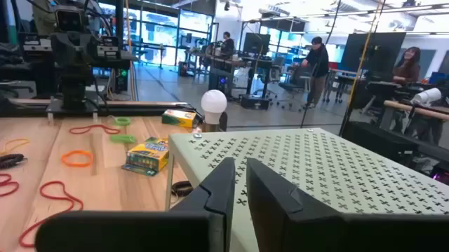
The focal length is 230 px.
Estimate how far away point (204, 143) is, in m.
0.23
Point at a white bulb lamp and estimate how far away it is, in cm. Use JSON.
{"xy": [214, 101], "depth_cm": 50.1}
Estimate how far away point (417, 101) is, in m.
2.10
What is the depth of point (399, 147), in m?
1.93
